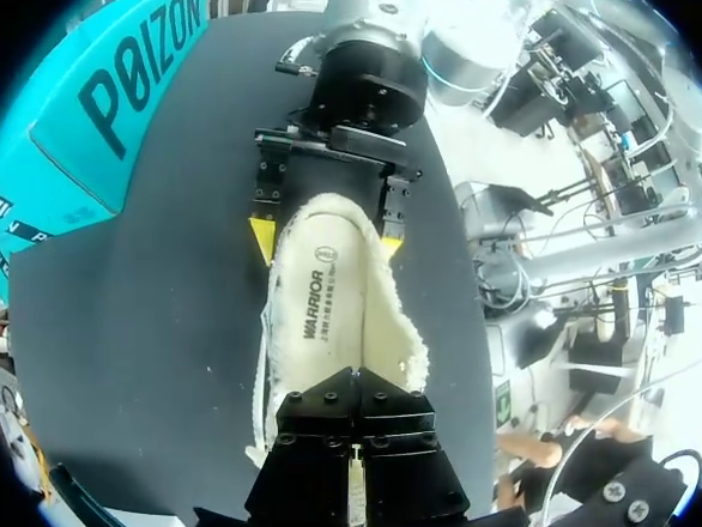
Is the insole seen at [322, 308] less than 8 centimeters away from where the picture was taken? no
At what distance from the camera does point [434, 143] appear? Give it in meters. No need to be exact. about 0.30 meters
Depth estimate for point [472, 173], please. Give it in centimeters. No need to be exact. about 136 centimeters
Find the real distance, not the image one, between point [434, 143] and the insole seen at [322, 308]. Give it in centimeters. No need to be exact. about 26 centimeters
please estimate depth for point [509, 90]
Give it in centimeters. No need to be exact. about 134 centimeters
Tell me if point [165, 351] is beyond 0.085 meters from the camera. yes
